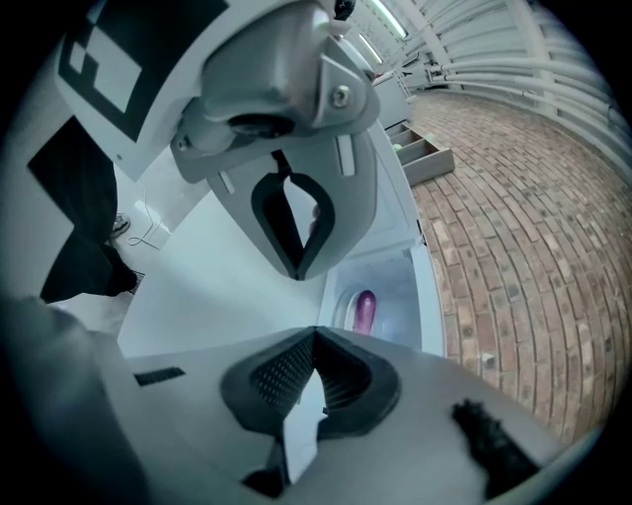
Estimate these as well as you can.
So how far away from us is point x=191, y=308 in this picture?
~15.7 cm
What distance separates point x=233, y=231 from the camera?
~23.1 cm
From the viewpoint of this shot, is point x=415, y=253 under 18 cm away?
no
Tell me the distance between the camera and point x=423, y=174.
~61.9 cm
Point x=339, y=133 is how far from the camera?
~5.3 cm
does point x=344, y=215 exceed 4.1 cm in distance from the camera
yes
What is the depth value of point x=362, y=221?
~8.3 cm
